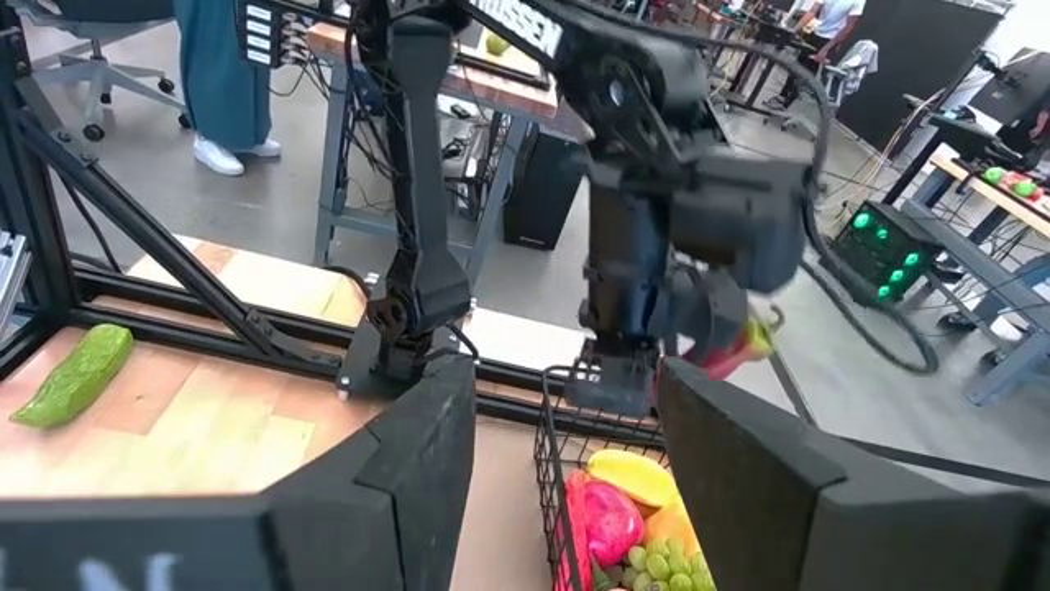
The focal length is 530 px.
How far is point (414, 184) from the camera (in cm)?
48.2
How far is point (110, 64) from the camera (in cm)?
234.5
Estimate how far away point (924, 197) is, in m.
3.407
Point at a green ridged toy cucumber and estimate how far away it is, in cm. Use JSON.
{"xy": [74, 384], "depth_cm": 47.2}
